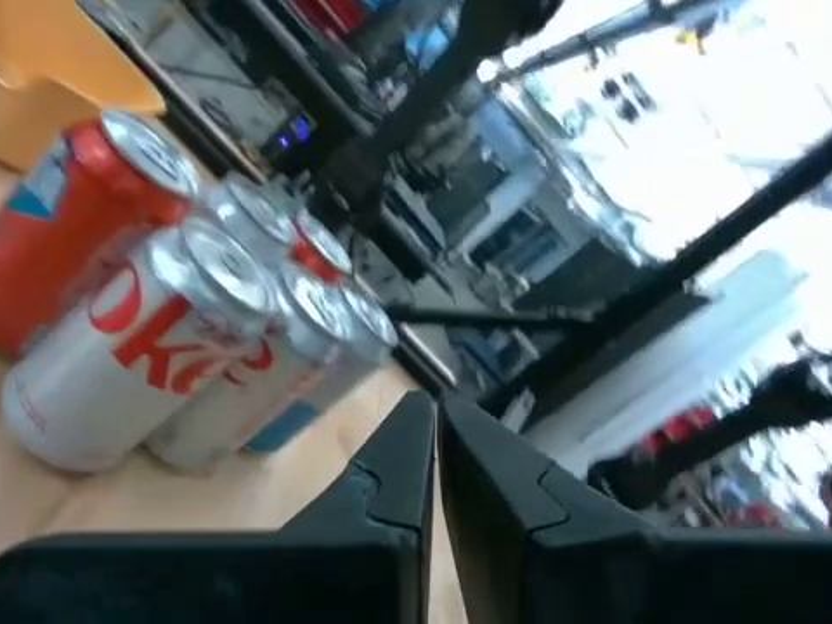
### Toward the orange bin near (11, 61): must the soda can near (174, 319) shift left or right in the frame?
Left.

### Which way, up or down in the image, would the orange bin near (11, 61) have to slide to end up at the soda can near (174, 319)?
Down.

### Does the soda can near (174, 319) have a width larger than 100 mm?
No.

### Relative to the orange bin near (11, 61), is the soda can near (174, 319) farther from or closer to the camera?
Closer.

